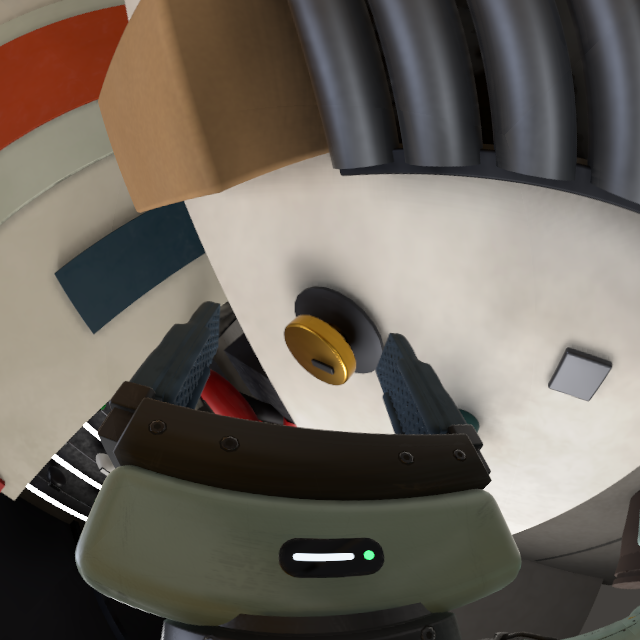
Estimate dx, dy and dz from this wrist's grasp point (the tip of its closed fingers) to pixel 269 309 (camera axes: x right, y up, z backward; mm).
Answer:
(-75, 29, -301)

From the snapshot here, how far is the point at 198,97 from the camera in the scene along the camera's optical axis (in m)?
0.102

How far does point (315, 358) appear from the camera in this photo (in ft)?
1.073

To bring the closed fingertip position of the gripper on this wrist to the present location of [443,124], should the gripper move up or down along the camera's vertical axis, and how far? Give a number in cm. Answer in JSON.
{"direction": "up", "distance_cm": 9.9}

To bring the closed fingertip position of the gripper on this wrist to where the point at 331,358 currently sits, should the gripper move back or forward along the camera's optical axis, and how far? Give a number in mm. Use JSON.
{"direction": "forward", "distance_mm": 149}

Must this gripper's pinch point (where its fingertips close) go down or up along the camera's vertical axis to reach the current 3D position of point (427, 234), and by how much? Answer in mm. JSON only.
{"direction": "up", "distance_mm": 78}

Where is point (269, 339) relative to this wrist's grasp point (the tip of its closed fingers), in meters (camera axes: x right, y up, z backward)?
(-0.090, -0.027, -0.382)

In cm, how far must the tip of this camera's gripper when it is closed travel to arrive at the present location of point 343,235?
14.1

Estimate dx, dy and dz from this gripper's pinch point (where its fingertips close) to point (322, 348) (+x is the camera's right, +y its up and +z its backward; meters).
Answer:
(0.012, -0.020, -0.148)

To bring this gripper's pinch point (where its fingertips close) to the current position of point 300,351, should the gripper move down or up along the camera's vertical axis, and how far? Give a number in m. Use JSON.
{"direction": "down", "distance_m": 0.028}

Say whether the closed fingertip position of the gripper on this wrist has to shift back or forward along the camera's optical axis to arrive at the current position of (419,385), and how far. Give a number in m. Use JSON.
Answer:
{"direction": "back", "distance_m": 0.042}

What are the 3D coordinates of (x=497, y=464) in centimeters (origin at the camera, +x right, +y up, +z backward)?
(26.3, -21.4, -30.6)

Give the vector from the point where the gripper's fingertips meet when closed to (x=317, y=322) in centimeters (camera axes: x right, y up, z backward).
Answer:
(0.7, 0.8, -14.8)

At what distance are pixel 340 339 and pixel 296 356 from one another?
0.289 feet

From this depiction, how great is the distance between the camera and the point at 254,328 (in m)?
0.552

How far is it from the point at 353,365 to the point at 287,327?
9.0 centimetres

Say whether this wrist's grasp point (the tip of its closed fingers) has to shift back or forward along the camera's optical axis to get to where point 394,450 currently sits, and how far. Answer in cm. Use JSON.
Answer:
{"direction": "back", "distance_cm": 9.0}

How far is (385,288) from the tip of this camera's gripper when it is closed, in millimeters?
139

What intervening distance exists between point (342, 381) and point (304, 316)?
3.51 inches

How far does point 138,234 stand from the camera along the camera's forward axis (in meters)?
0.595
